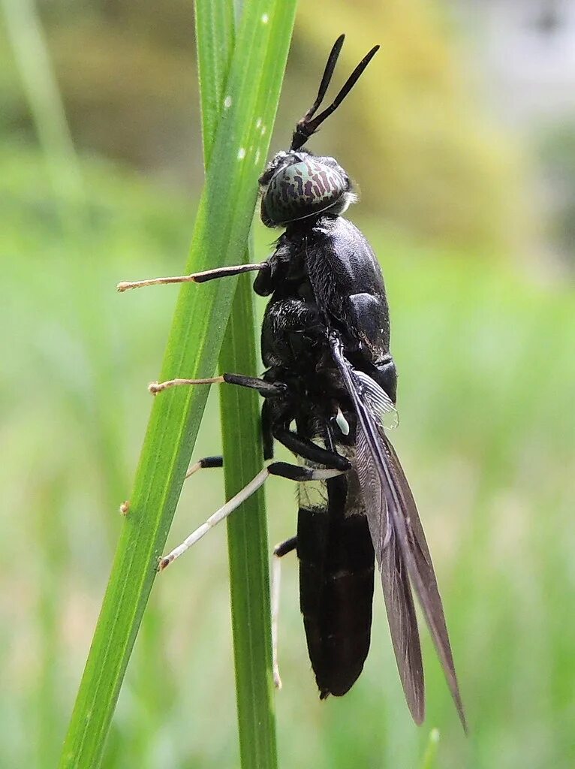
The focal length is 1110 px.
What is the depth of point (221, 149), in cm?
2.2
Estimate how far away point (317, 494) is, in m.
0.03
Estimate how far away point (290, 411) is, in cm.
3.4
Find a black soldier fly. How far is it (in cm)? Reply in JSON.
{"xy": [333, 422], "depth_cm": 3.4}
